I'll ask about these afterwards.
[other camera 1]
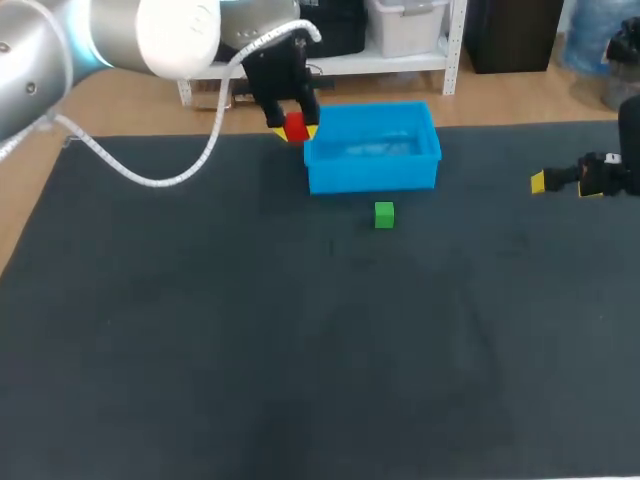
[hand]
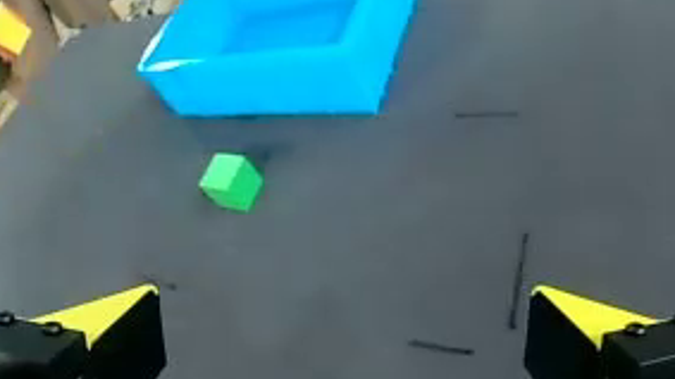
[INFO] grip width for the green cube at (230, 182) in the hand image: 4.6 cm
